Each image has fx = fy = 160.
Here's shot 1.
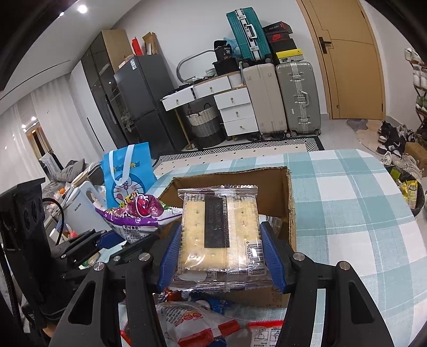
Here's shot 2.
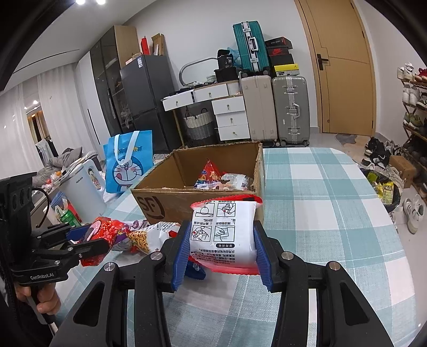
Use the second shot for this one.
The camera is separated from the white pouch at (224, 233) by 0.11 m.
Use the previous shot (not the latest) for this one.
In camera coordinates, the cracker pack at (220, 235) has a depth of 0.10 m.
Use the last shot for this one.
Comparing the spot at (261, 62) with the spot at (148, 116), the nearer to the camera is the spot at (261, 62).
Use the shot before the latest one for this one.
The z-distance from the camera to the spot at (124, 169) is 0.50 m.
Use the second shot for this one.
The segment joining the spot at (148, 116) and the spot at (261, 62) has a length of 1.67 m.
